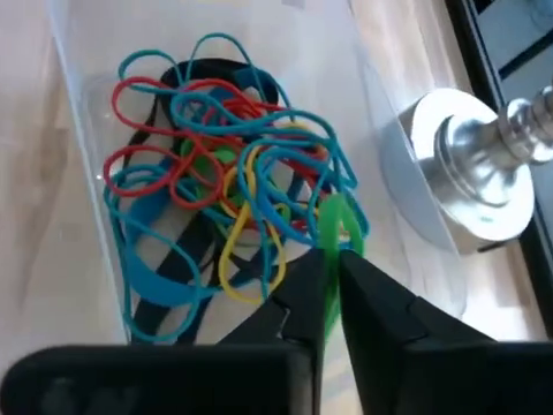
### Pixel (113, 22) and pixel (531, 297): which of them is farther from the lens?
pixel (531, 297)

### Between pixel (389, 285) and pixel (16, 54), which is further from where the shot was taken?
pixel (16, 54)

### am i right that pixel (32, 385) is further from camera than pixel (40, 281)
no

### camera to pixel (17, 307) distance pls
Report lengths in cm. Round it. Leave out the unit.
17

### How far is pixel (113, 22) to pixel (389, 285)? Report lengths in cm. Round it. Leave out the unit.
23

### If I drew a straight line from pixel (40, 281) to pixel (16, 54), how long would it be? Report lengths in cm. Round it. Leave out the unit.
12

